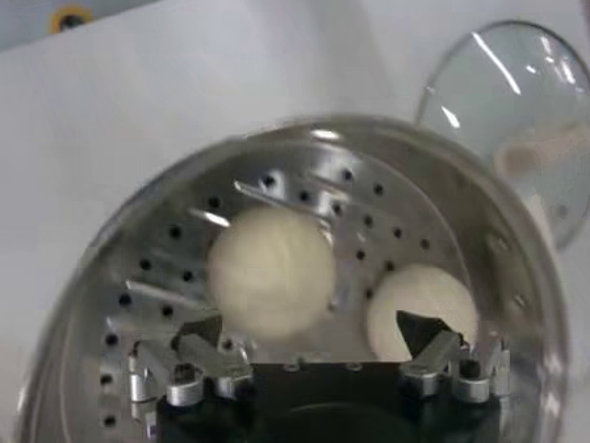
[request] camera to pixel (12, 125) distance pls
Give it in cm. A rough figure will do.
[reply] Around 35 cm.
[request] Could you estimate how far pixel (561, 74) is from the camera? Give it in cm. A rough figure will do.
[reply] Somewhere near 53 cm.
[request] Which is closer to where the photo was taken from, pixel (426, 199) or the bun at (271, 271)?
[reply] The closer one is the bun at (271, 271).
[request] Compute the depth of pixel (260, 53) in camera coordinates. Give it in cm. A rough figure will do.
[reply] That's 42 cm.
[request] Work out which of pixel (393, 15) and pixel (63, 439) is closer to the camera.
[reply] The closer one is pixel (63, 439).
